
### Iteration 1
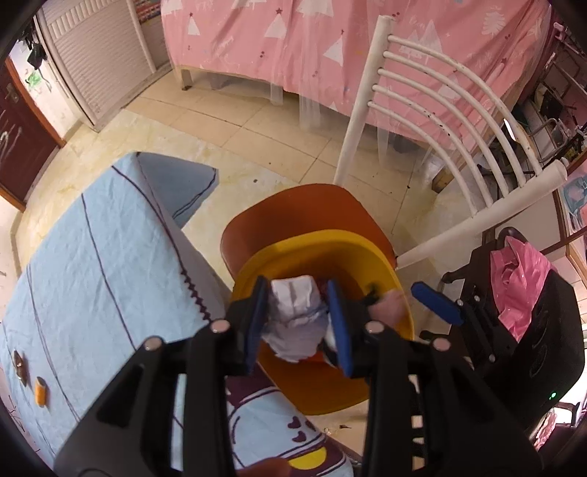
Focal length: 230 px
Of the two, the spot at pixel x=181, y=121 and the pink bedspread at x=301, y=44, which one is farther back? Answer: It would be the spot at pixel x=181, y=121.
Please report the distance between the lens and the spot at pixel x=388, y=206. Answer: Depth: 104.8 centimetres.
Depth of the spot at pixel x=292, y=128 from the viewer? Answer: Maybe 120.8 centimetres.
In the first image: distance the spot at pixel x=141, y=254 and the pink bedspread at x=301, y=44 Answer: Roughly 109.9 centimetres in a straight line.
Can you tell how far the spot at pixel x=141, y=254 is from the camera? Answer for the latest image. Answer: Maybe 15.8 centimetres.

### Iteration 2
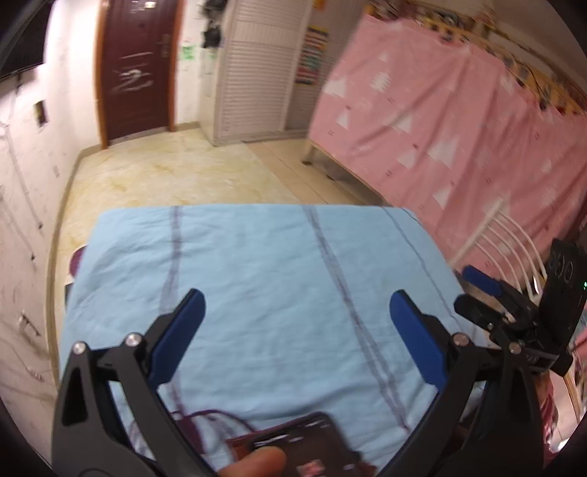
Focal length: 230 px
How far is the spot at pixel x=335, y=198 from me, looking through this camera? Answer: It's about 175.2 centimetres away.
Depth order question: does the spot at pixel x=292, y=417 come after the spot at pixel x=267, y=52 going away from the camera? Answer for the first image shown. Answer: no
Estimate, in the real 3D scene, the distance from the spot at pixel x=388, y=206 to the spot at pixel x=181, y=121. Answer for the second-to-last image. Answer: 137.7 centimetres or so.

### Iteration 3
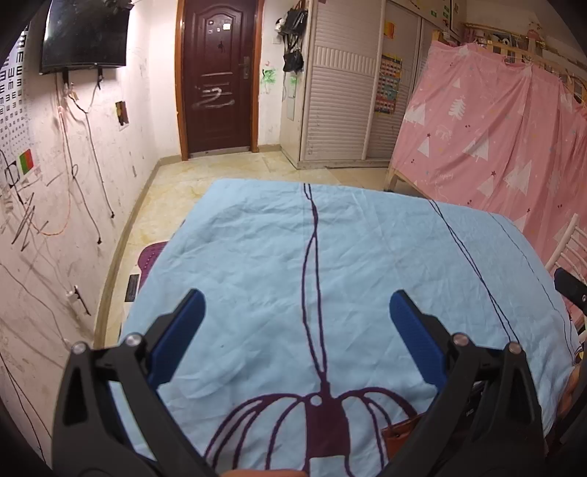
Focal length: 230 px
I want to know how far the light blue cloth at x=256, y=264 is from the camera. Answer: 19.5 centimetres or so.
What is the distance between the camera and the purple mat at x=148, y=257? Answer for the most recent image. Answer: 105.0 centimetres or so.
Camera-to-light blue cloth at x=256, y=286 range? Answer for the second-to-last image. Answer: Maybe 24.7 centimetres.
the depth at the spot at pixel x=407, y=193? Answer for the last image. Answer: About 188.5 centimetres from the camera.
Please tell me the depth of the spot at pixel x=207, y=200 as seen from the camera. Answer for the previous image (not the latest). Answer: Looks like 143.2 centimetres.
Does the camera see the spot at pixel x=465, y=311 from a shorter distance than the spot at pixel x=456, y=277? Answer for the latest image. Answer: yes
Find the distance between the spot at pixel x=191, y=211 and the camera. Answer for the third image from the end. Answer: Close to 36.6 centimetres.
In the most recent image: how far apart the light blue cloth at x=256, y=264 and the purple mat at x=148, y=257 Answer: 116.5 centimetres or so.
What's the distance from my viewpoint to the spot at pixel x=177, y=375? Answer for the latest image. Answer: Depth: 10.9 centimetres.
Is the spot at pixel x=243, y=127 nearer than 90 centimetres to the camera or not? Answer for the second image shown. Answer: no
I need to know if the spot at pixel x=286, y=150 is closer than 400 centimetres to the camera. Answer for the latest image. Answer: yes
